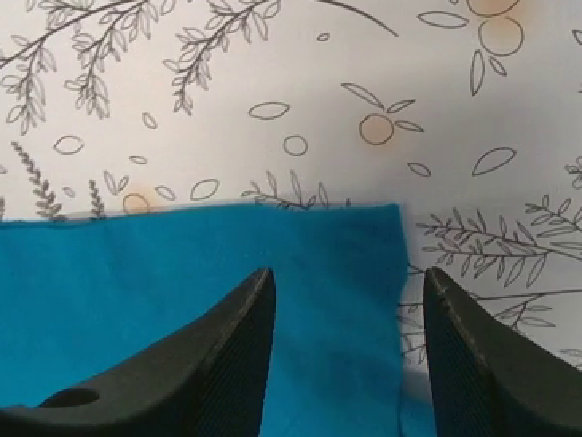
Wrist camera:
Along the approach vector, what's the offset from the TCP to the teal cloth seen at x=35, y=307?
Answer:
Moving straight along its axis, the tool tip reaches the level of the teal cloth seen at x=35, y=307 after 23 millimetres.
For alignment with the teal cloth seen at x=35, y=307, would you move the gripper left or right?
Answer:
Relative to the end effector, the teal cloth seen at x=35, y=307 falls on the left.
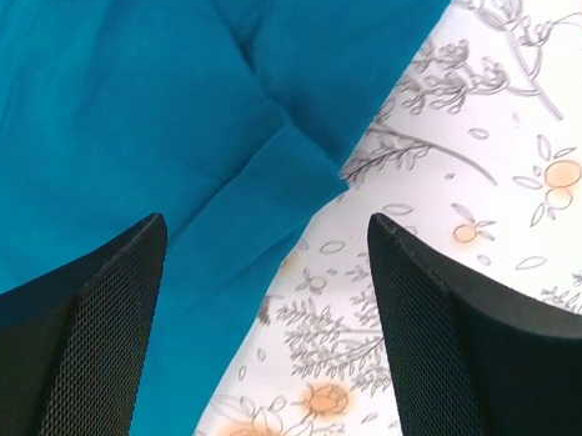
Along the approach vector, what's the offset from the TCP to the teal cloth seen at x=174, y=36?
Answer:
Moving straight along its axis, the tool tip reaches the level of the teal cloth seen at x=174, y=36 after 73 millimetres.
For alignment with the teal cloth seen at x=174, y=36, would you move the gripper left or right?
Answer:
Relative to the end effector, the teal cloth seen at x=174, y=36 falls on the left.
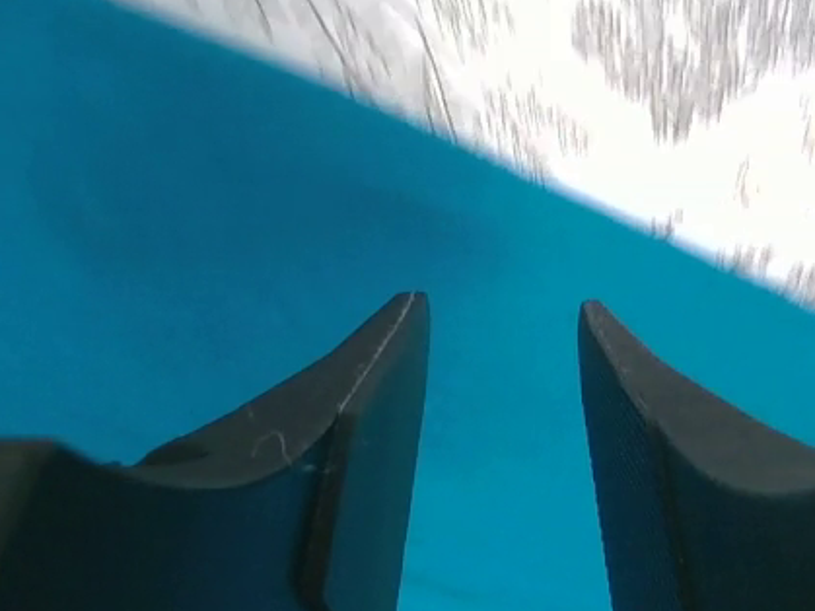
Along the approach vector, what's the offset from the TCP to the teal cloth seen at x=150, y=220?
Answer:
Moving straight along its axis, the tool tip reaches the level of the teal cloth seen at x=150, y=220 after 29 millimetres.
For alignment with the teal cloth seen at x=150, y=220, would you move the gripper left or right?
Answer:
Relative to the end effector, the teal cloth seen at x=150, y=220 falls on the left.
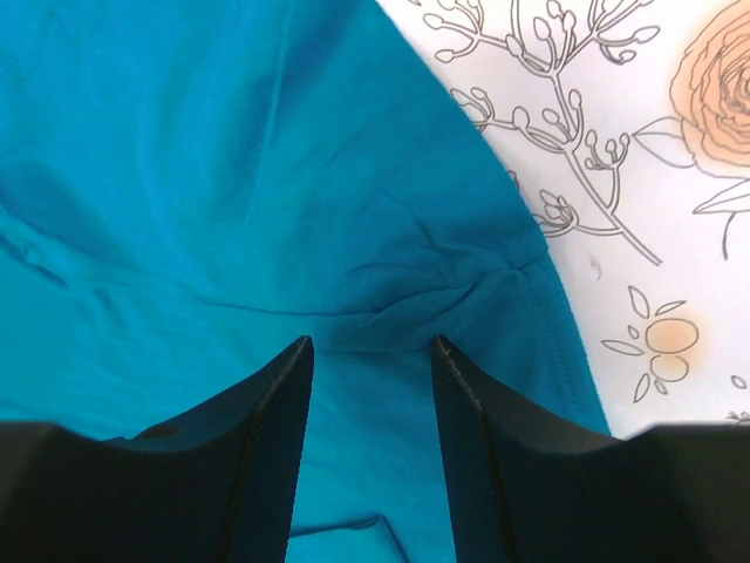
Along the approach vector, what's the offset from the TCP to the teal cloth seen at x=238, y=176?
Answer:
Moving straight along its axis, the tool tip reaches the level of the teal cloth seen at x=238, y=176 after 44 millimetres.
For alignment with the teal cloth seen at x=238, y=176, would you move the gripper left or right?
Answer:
Relative to the end effector, the teal cloth seen at x=238, y=176 falls on the left.
